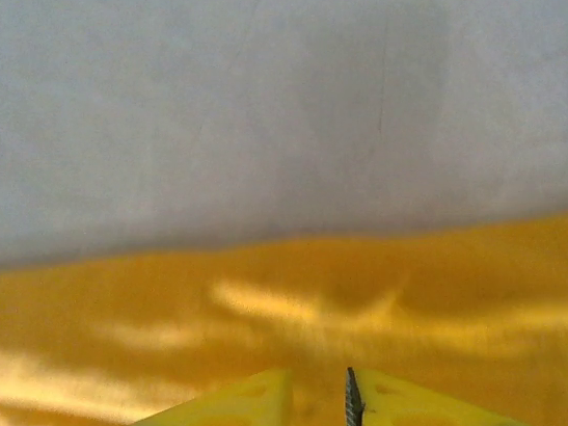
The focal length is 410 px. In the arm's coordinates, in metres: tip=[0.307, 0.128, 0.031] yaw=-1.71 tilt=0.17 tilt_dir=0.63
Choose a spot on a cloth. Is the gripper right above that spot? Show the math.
Cloth: pixel (298, 307)
Spot straight below the gripper: (323, 368)
Offset right in the image ≈ -0.006 m
Offset up in the image ≈ 0.015 m
Image right, in the arm's axes = (cos(yaw), sin(yaw)) = (cos(-1.71), sin(-1.71)) = (-0.139, -0.990)
Image up, in the arm's axes = (-sin(yaw), cos(yaw)) = (0.990, -0.139)
Move = offset right × image right + offset up × image up = -0.006 × (-0.139, -0.990) + 0.015 × (0.990, -0.139) = (0.016, 0.004) m
Goal = tip + move = (0.307, 0.128) + (0.016, 0.004) = (0.323, 0.132) m
Distance to move = √(0.016² + 0.004²) = 0.016 m
Lined up (within 0.02 m)? 0.016 < 0.02, so yes
